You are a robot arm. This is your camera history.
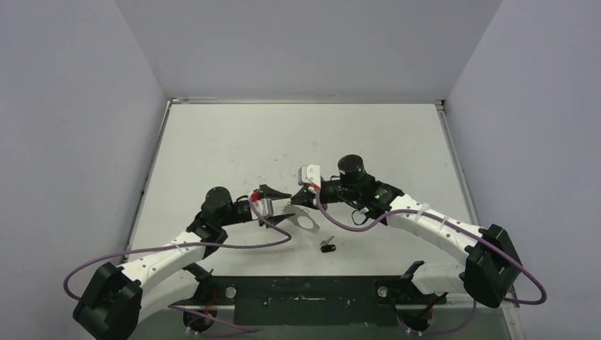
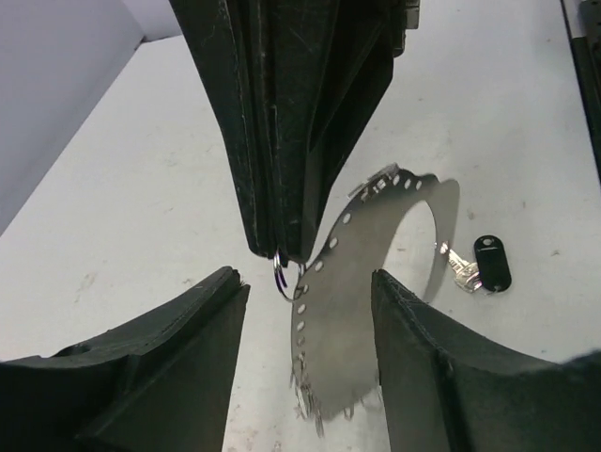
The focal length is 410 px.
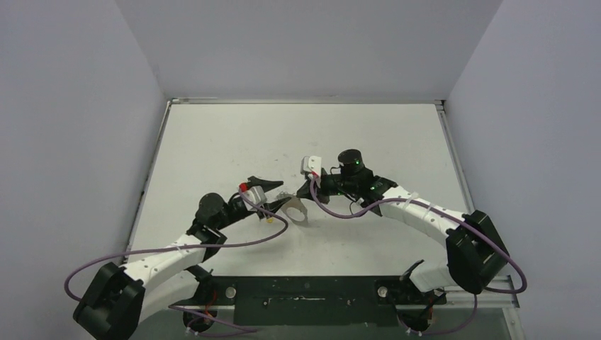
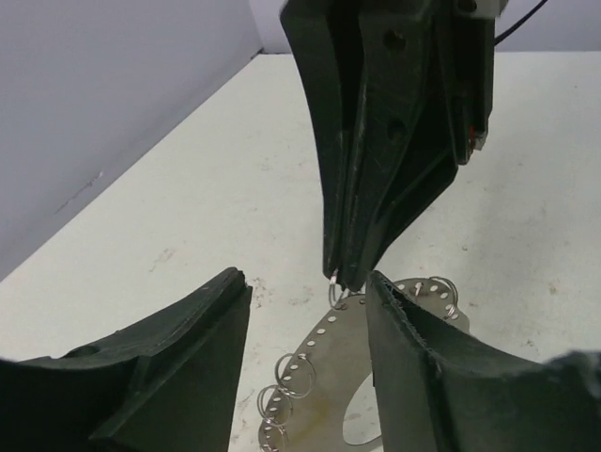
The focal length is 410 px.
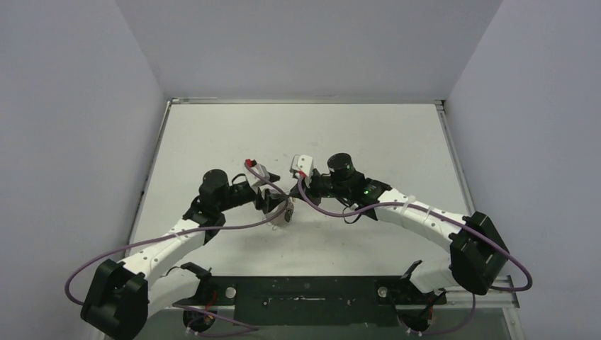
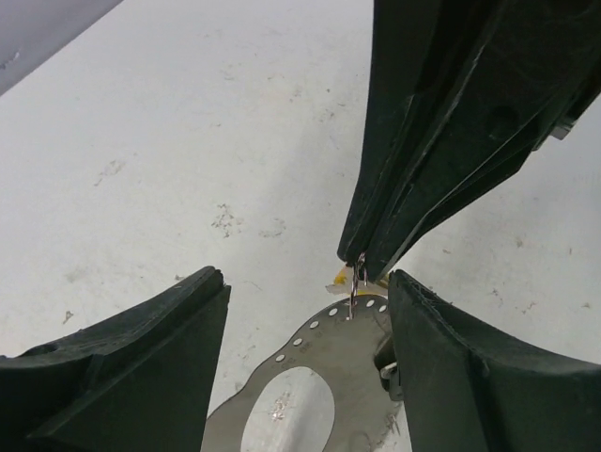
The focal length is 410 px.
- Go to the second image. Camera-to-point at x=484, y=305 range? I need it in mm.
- 292 millimeters
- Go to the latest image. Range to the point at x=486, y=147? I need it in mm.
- 111 millimeters
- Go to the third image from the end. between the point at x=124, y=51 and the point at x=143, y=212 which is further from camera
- the point at x=124, y=51
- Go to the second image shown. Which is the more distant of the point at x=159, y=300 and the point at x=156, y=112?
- the point at x=156, y=112
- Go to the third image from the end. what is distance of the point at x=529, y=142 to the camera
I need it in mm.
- 459 millimeters
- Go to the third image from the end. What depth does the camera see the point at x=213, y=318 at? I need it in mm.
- 110 millimeters
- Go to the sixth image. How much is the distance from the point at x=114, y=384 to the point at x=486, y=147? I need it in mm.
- 105 millimeters
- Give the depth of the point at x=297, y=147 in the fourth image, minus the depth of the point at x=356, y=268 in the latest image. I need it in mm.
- 418 millimeters
